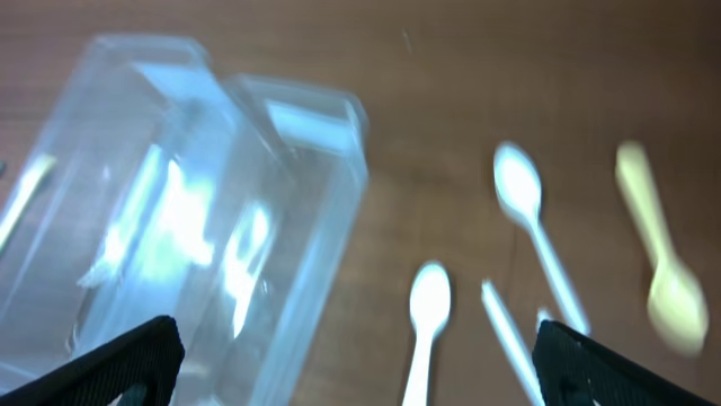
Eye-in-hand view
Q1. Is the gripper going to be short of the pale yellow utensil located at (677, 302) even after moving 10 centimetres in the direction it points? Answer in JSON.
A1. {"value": true}

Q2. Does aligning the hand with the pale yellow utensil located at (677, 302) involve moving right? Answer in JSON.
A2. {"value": true}

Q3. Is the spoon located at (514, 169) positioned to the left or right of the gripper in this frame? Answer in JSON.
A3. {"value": "right"}

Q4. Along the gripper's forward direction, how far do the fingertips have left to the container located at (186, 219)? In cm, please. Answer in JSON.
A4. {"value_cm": 27.4}

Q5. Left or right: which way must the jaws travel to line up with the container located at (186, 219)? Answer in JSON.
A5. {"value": "left"}

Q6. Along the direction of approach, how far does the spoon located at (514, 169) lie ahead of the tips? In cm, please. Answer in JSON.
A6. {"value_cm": 25.8}

